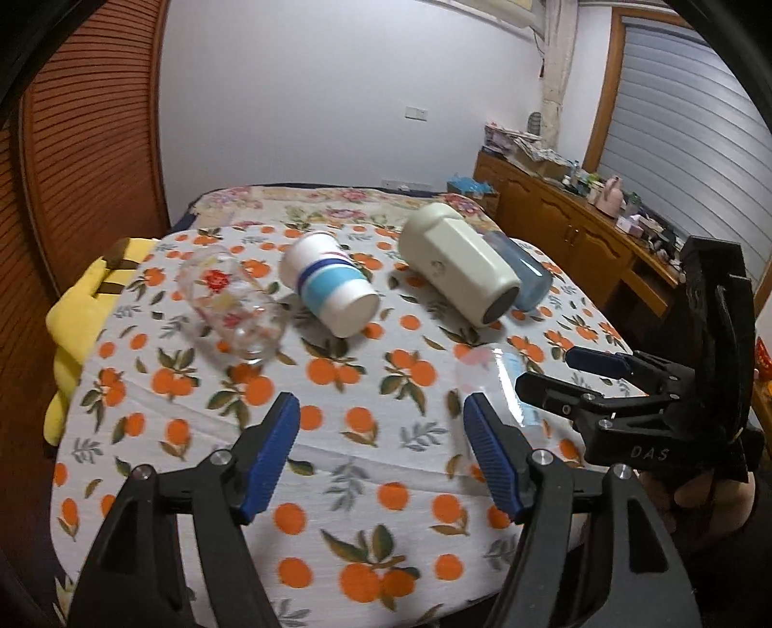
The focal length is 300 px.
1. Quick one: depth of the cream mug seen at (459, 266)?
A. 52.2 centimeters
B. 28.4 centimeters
B
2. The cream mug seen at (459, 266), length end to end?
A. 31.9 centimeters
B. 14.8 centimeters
B
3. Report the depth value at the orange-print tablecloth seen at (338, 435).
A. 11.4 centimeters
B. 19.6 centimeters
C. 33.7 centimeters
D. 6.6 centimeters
B
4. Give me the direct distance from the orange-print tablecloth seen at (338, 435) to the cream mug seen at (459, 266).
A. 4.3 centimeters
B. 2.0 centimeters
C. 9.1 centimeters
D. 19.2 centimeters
D
